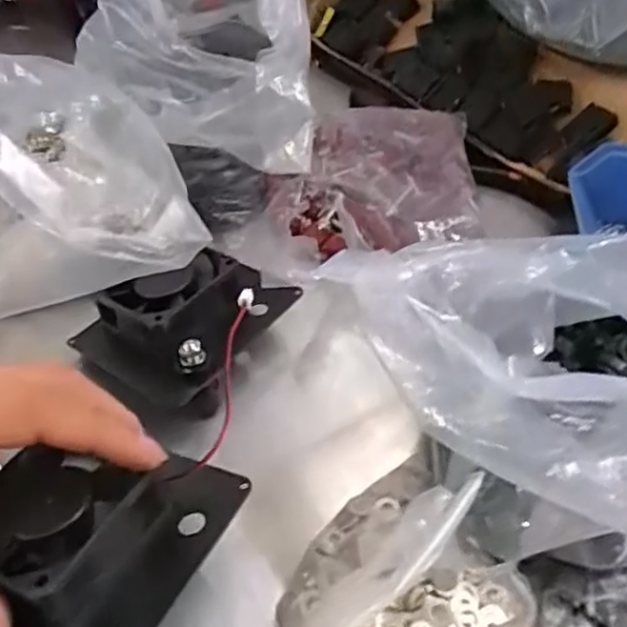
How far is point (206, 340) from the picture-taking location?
1.116 feet

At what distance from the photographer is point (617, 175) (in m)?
0.432

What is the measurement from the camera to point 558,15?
468 mm

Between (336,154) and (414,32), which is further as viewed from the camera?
(414,32)

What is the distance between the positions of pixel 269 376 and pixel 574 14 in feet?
1.118

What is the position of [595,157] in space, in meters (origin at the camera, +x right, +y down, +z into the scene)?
(0.186, -0.103, 0.424)

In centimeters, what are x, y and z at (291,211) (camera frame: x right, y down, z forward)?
(-1.4, -6.4, 40.3)

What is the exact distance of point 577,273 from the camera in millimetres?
299

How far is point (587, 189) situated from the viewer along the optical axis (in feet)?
1.454

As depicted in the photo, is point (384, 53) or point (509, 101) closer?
point (509, 101)

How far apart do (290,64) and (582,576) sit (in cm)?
27.9

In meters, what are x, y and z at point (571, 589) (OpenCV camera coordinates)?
(0.106, 0.112, 0.284)

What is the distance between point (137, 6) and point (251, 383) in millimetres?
228

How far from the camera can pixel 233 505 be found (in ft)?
0.870

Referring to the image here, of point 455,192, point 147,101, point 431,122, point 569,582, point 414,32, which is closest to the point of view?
point 569,582

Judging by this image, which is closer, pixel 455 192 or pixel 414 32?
pixel 455 192

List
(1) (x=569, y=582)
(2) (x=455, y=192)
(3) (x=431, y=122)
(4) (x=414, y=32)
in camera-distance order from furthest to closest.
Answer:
(4) (x=414, y=32) > (3) (x=431, y=122) > (2) (x=455, y=192) > (1) (x=569, y=582)

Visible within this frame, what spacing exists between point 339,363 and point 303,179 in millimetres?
134

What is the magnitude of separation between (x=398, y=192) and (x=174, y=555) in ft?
0.863

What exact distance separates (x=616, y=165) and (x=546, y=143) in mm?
61

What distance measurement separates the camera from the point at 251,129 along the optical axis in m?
0.367

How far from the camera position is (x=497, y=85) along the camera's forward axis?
48.6cm

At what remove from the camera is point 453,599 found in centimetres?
28.9
